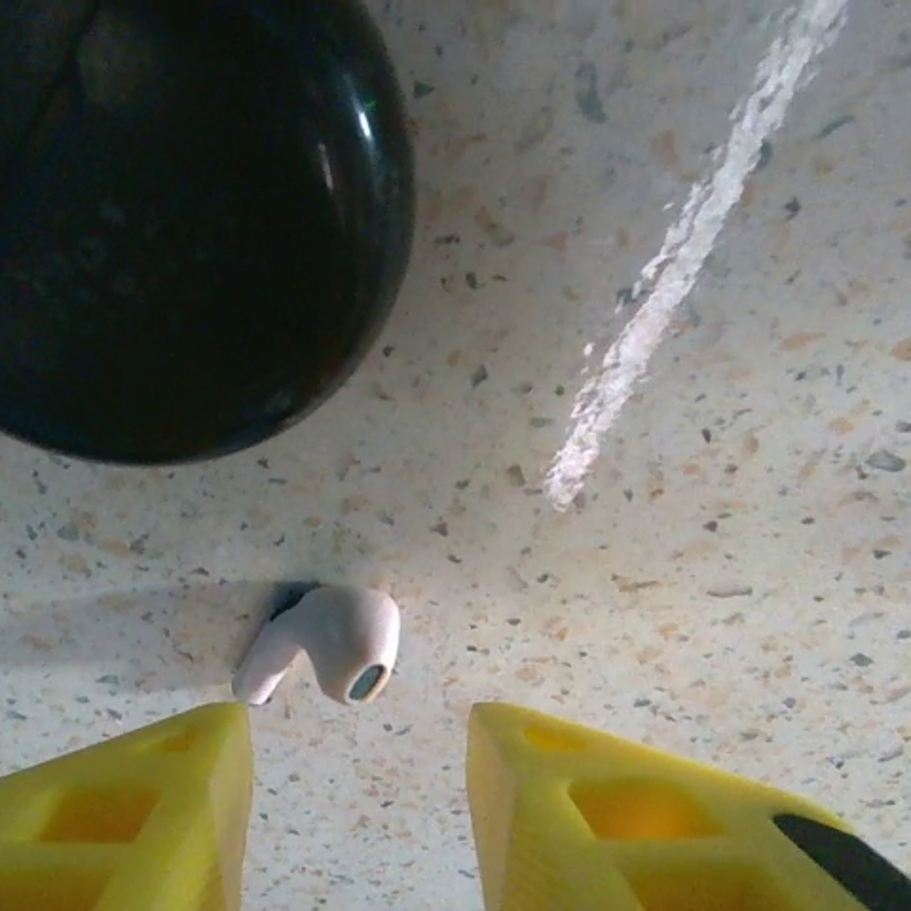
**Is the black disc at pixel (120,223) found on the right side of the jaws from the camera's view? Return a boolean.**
false

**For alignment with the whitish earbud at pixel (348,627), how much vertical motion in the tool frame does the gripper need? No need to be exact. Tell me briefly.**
Looks like 1 cm up.

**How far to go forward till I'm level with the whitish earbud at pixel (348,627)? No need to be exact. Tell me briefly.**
1 cm along the approach axis.

